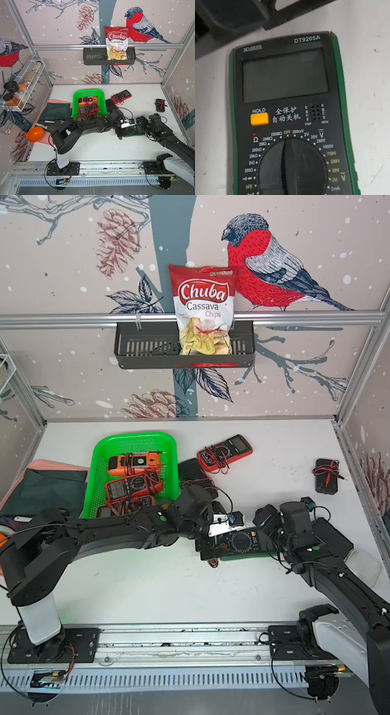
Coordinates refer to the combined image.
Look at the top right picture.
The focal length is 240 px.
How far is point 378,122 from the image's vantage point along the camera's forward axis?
18.3cm

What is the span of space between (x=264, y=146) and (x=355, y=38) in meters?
0.119

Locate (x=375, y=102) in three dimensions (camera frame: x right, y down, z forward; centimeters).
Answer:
(6.3, 0.4, 19.0)

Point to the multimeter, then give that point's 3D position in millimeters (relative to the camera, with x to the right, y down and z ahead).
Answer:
(297,172), at (3, 44, 148)

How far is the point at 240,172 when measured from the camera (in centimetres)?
15.2

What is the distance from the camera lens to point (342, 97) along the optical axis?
166 mm

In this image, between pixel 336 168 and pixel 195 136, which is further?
pixel 195 136

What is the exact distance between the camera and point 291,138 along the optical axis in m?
0.158

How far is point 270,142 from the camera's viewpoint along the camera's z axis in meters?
0.159

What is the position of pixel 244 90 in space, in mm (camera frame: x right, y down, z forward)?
(-37, -4, 178)

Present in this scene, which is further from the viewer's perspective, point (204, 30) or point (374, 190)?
point (374, 190)

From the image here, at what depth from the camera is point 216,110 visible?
0.202m

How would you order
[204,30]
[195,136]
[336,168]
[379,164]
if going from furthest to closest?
1. [195,136]
2. [379,164]
3. [336,168]
4. [204,30]

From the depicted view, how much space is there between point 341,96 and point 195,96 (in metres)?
0.128

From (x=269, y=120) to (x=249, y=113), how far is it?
1.6 centimetres

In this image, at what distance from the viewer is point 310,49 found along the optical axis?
0.183 metres

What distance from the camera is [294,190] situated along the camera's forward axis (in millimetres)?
143

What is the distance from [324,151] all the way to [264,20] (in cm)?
9.7
